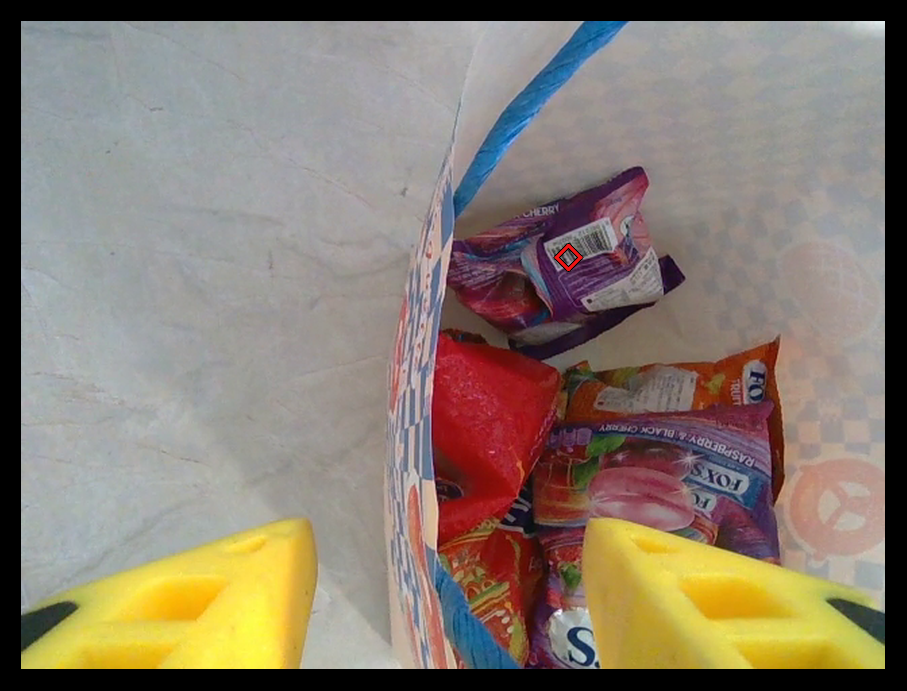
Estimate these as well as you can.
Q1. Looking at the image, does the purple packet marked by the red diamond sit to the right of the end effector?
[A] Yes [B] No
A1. [A] Yes

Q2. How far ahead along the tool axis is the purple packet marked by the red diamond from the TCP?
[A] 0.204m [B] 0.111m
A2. [A] 0.204m

